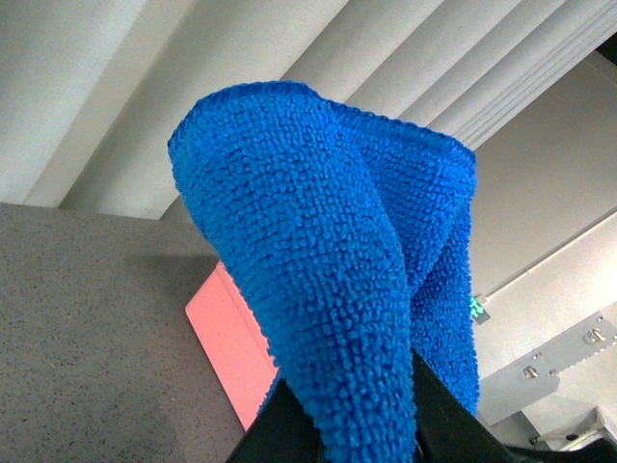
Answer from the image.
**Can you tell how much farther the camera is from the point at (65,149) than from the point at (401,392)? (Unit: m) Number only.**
0.353

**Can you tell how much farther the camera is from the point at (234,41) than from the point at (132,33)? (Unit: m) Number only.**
0.096

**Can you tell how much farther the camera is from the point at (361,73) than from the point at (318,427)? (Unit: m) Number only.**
0.511

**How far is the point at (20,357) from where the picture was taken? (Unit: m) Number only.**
0.342

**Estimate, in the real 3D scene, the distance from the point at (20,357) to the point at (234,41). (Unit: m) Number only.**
0.391

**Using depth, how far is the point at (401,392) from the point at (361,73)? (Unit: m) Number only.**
0.575

